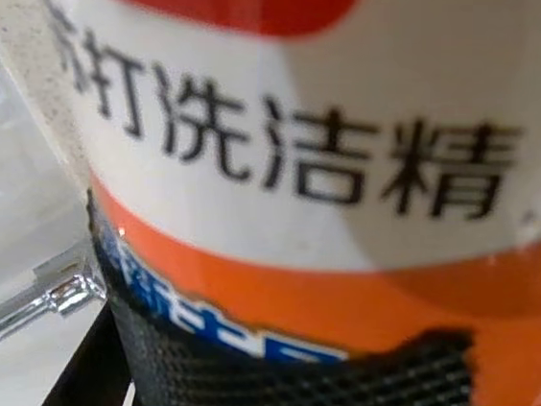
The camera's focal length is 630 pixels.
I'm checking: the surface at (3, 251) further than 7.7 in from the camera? Yes
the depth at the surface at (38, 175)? 18 in
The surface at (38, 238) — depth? 19 in
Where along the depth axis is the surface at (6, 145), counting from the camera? 18 in
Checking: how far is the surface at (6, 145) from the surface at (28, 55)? 3 in
